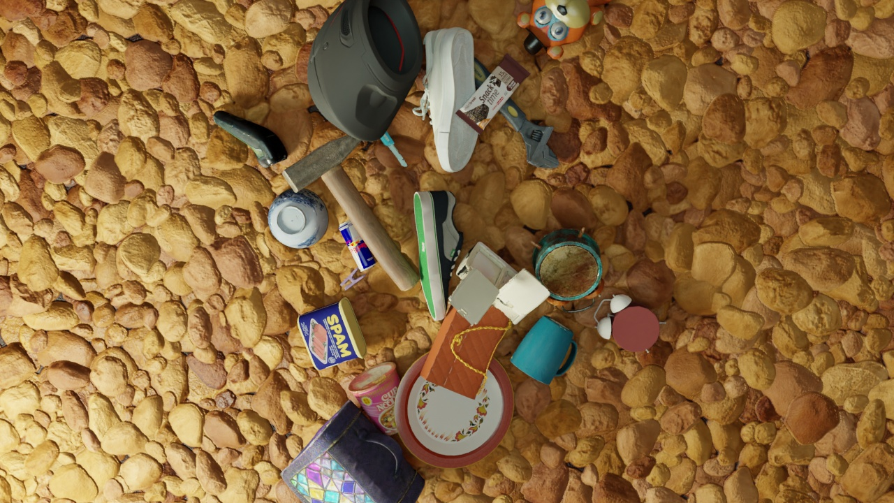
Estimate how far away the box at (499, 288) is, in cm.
107.2
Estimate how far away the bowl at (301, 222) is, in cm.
117.3
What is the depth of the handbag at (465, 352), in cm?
114.8
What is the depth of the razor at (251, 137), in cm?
116.1
